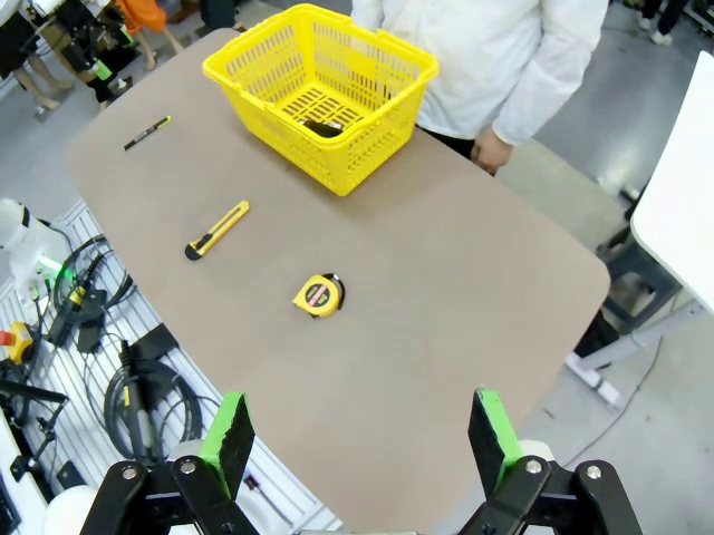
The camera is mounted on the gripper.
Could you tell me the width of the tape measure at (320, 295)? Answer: 7.3 cm
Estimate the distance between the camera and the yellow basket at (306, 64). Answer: 77.4 cm
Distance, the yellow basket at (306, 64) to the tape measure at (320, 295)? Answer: 51.0 cm
